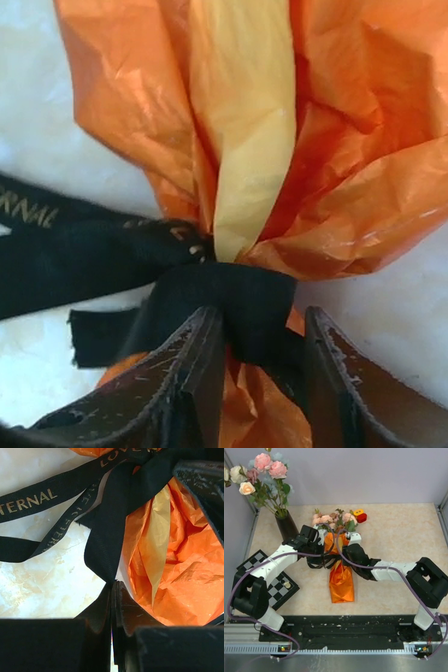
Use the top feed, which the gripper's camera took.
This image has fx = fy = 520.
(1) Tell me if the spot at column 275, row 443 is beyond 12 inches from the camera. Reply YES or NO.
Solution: NO.
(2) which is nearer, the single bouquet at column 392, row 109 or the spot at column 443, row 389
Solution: single bouquet at column 392, row 109
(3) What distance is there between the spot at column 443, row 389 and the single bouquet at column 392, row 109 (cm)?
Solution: 11.0
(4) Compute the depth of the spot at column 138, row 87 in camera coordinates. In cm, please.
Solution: 16.8
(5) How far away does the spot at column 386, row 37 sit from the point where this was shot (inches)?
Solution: 5.3
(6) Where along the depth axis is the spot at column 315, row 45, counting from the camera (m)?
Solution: 0.140
